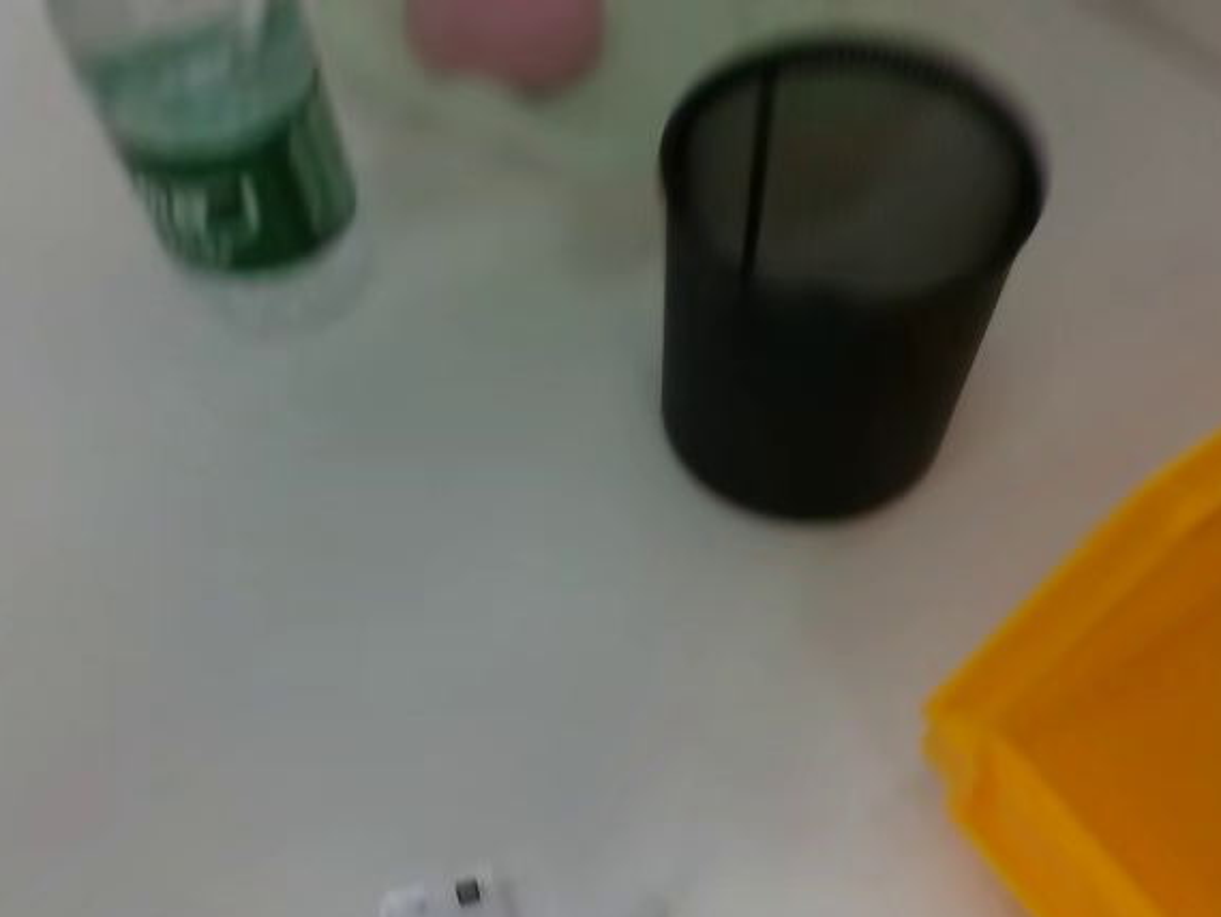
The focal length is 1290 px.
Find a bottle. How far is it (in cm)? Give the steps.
Position in the image: (206, 91)
Endpoints: (132, 179), (329, 106)
Size in the image = √((329 − 132)² + (179 − 106)²) = 210 px
True size ≈ 5.6 cm
Distance from the camera = focal length × true size / size in the image = 1290 × 5.6 / 210 = 34.4 cm
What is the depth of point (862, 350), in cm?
29.6
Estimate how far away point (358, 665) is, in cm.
35.0
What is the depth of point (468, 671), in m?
0.348
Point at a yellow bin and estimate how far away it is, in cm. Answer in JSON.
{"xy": [1087, 744], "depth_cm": 33.2}
